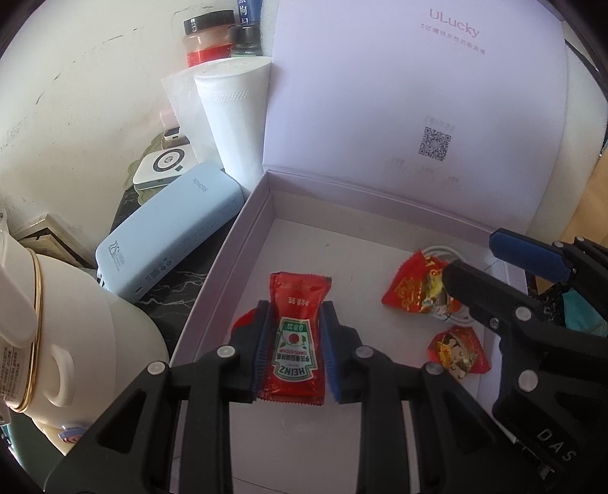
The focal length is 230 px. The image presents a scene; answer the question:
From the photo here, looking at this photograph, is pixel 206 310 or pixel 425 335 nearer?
pixel 206 310

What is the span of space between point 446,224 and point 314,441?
0.18m

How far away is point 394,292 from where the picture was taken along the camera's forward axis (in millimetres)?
158

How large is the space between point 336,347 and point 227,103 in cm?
15.1

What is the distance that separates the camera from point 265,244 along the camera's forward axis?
0.19 m

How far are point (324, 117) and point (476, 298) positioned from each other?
131mm

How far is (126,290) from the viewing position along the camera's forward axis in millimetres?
150

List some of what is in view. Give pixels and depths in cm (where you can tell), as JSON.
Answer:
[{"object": "pale blue power bank", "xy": [171, 232], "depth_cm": 17.2}, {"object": "open lilac box", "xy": [228, 258], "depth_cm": 13.9}, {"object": "white paper roll", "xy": [236, 114], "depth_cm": 13.6}, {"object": "white kettle", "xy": [57, 323]}, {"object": "red Heinz ketchup packet", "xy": [296, 342], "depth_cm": 10.8}]

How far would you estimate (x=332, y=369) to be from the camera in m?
0.08

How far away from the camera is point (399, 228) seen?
0.17m

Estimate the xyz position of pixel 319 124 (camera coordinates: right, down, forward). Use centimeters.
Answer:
(1.5, -7.7, 13.5)

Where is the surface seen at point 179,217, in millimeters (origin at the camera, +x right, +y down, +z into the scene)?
(-99, -22, 179)

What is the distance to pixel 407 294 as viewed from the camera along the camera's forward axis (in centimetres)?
13.8

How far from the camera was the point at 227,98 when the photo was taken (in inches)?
4.88

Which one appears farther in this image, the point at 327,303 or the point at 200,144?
the point at 200,144

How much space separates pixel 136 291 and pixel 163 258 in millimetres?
39

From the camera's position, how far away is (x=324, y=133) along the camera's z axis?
0.14 meters

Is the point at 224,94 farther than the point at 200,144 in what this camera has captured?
No
